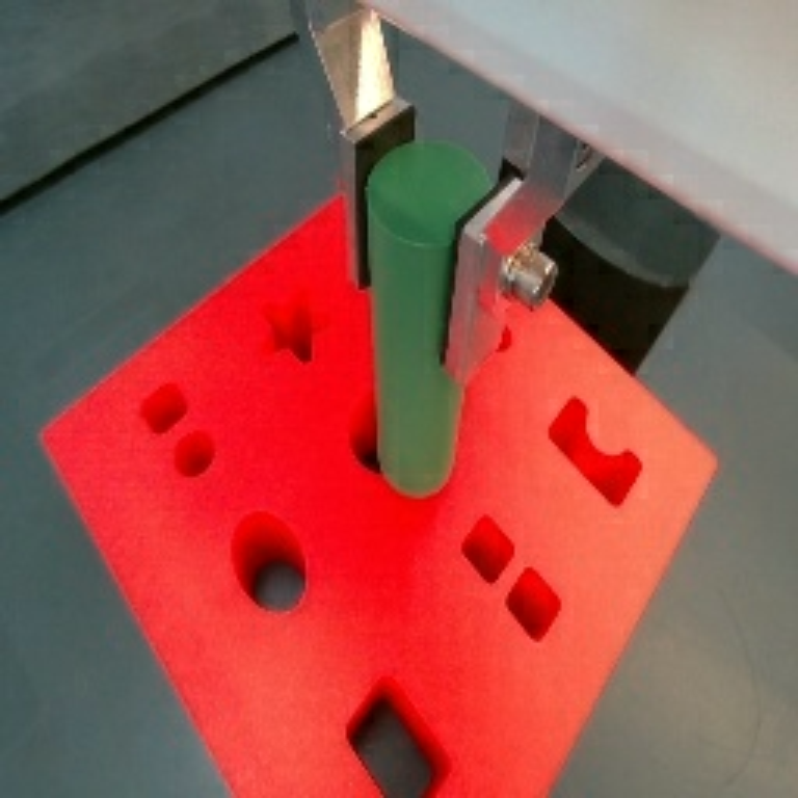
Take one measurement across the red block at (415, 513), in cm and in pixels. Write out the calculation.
True size: about 22.9 cm
Edges: (181, 701), (610, 358)
Size in pixels = sqrt((610 - 181)^2 + (701 - 358)^2) = 549 px
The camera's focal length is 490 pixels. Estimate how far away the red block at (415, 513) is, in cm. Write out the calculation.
Depth = focal length * true size / size in pixels = 490 * 22.9 / 549 = 20.4 cm
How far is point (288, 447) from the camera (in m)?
0.224
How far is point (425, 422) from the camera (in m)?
0.162
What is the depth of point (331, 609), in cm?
19.6
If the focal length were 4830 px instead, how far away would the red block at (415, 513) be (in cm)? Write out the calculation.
Depth = focal length * true size / size in pixels = 4830 * 22.9 / 549 = 201.5 cm
